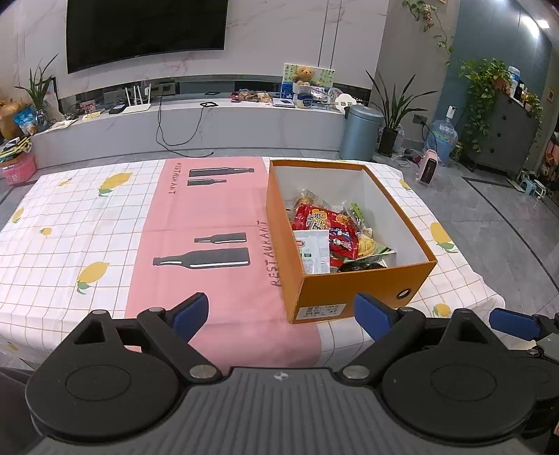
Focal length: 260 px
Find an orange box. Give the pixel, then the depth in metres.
(353, 280), 0.31 metres

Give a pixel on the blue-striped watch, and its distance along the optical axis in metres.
Blue-striped watch not visible.

